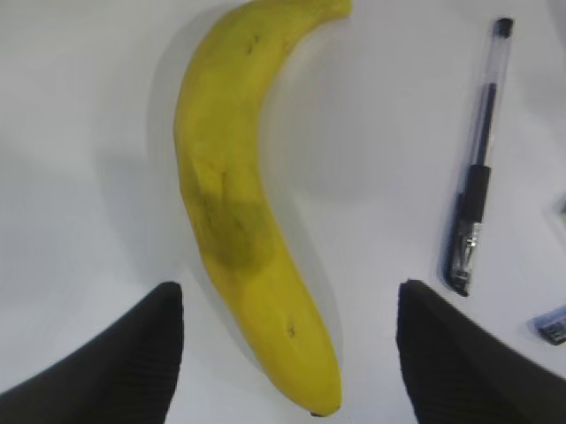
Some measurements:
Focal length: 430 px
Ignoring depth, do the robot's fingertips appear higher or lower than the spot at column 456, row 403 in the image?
higher
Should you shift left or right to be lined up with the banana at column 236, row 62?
left
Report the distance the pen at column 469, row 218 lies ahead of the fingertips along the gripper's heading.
4.1 in
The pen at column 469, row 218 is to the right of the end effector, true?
yes
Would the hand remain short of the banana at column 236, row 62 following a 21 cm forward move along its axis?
no
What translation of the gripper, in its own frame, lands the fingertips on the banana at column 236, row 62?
0.9 in left, 2.4 in up, 3.4 in forward
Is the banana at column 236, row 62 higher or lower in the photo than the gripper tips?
higher
